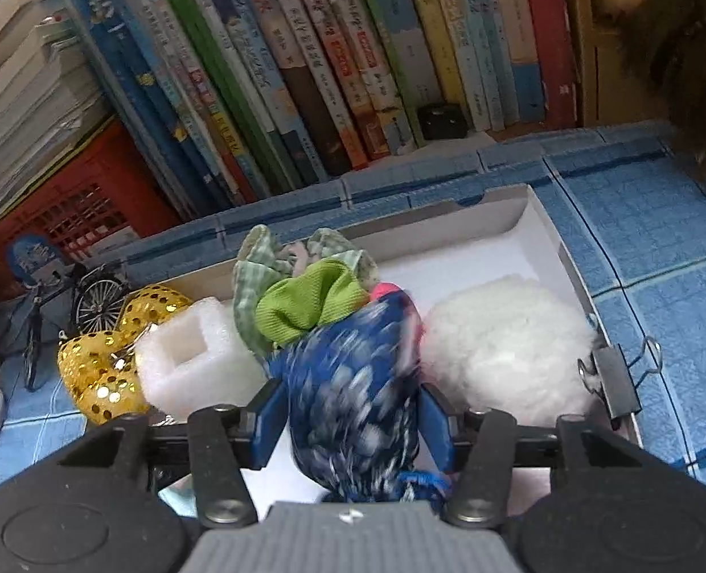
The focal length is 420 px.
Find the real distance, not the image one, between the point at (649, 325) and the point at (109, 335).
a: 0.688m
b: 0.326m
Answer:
b: 0.326m
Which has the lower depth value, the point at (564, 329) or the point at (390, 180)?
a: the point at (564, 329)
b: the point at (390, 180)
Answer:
a: the point at (564, 329)
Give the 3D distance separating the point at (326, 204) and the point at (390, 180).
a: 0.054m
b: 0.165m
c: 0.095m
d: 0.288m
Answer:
a: 0.054m
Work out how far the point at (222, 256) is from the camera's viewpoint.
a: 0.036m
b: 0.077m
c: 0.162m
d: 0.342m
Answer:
d: 0.342m
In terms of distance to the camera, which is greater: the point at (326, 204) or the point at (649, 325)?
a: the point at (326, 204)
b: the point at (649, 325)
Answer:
a: the point at (326, 204)
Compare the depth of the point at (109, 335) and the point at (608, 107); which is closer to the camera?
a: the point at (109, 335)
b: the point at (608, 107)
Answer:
a: the point at (109, 335)
